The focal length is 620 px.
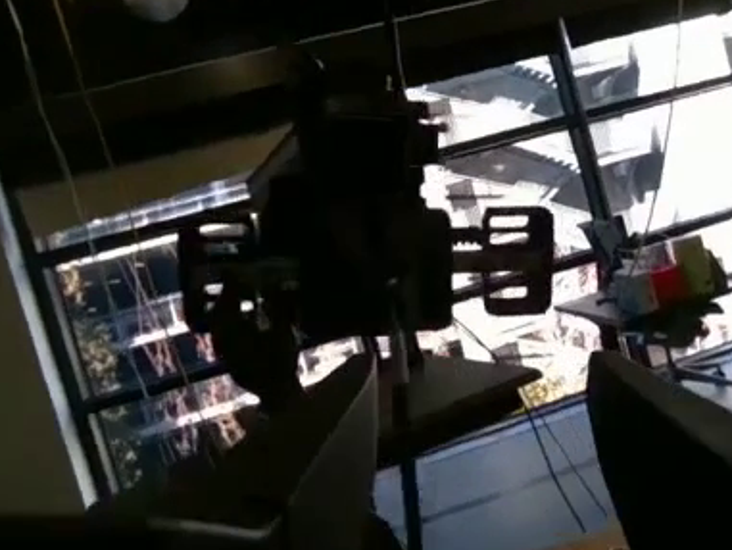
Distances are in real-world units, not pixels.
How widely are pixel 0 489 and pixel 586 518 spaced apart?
9.355ft

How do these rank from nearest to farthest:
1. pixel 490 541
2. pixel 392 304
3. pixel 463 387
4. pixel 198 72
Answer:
pixel 392 304 < pixel 463 387 < pixel 490 541 < pixel 198 72

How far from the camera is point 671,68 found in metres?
3.56

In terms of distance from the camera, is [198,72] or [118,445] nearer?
[198,72]

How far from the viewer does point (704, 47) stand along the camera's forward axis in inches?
140.27

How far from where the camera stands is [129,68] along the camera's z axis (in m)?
3.30

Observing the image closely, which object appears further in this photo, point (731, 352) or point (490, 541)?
point (731, 352)

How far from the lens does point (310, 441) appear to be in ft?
0.23

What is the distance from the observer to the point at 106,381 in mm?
3558

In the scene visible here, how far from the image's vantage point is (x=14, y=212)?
3452 mm

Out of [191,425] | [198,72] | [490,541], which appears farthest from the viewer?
[191,425]

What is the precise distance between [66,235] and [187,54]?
115.5 cm

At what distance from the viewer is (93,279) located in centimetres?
352.3

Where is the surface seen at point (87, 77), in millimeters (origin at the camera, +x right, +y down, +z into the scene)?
(-1400, -1001, 3293)

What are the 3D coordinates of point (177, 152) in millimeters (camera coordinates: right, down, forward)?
(-998, -657, 3452)

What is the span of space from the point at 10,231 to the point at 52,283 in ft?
1.09

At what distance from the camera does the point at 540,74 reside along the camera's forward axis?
3.49 meters

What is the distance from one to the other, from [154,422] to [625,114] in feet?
10.63

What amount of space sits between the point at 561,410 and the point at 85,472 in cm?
264.7

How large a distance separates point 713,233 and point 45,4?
3.94m

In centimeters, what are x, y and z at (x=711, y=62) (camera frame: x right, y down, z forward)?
(212.7, -130.8, 357.0)

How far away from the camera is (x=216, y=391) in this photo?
11.659 ft

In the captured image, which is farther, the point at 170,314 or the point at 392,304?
the point at 170,314
